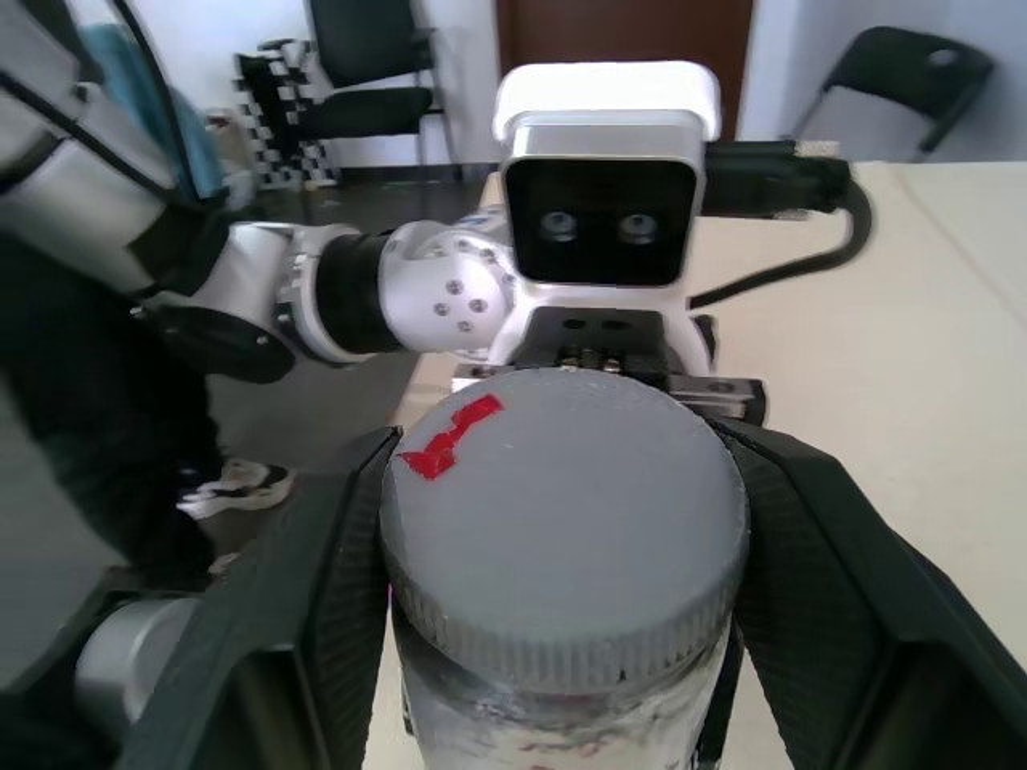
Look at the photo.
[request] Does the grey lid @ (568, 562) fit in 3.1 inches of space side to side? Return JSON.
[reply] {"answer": true}
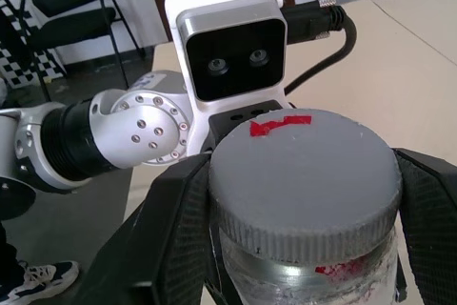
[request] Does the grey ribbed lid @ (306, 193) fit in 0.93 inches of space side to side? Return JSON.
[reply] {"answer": false}
